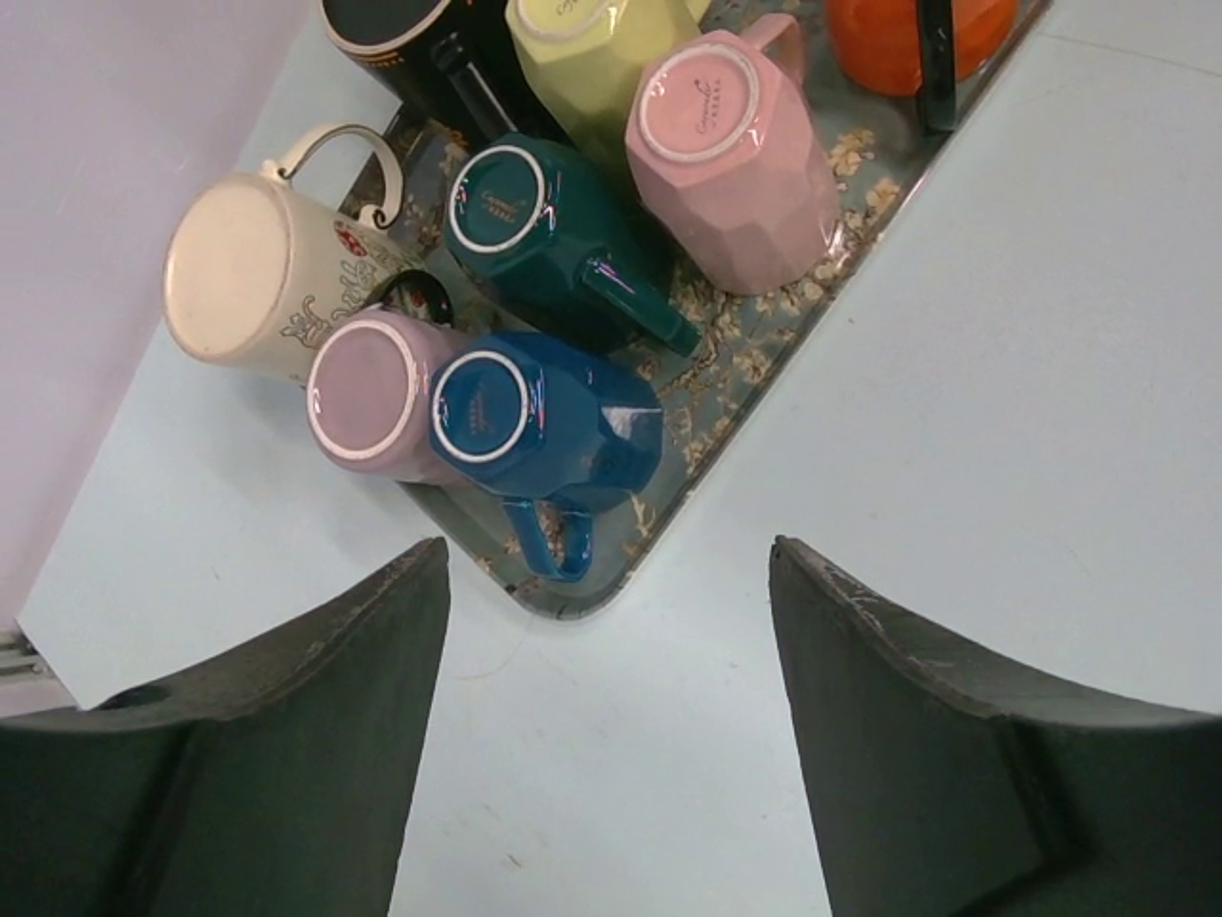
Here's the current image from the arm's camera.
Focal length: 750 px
**Question:** If the pale mug at (270, 268) were slid sideways to the nearer side edge of the photo, which edge would it reach, left or right?
**Answer:** left

**Question:** In the camera image, which way does the gripper travel when it goes straight from the faceted pink mug at (728, 161) over to the black mug at (443, 56): left or right?
**Answer:** left

**Question:** A crop window is centered on the black mug at (443, 56). To re-center it on the faceted pink mug at (728, 161), which way should it slide, right or left?
**Answer:** right

**Question:** If you pan a magnifier downward starting at the photo's top edge, which of the black mug at (443, 56) or the pale mug at (270, 268) does it pass over first?
**Answer:** the black mug

**Question:** Sweeping your eyes across the image from right to left, which do you reach first, the pale mug at (270, 268) or the dark mug at (575, 258)?
**Answer:** the dark mug

